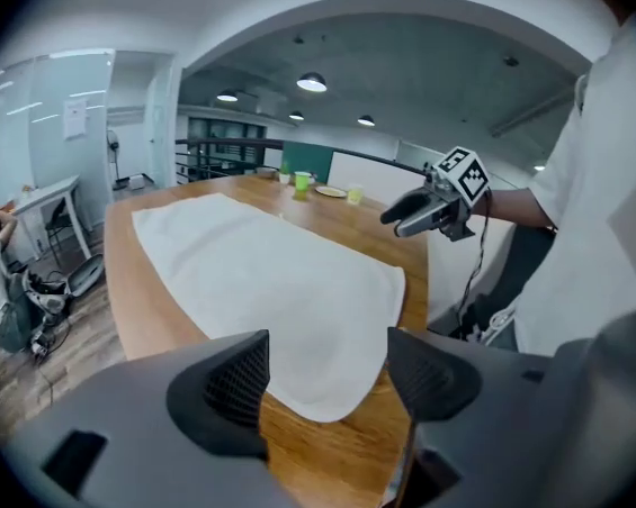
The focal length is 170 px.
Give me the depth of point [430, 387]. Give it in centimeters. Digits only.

4.9

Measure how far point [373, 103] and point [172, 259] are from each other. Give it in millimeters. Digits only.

6096

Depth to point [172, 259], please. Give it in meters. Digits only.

0.262

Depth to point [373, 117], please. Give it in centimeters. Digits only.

412.4

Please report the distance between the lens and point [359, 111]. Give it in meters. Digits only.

4.195

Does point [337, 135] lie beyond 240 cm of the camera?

yep

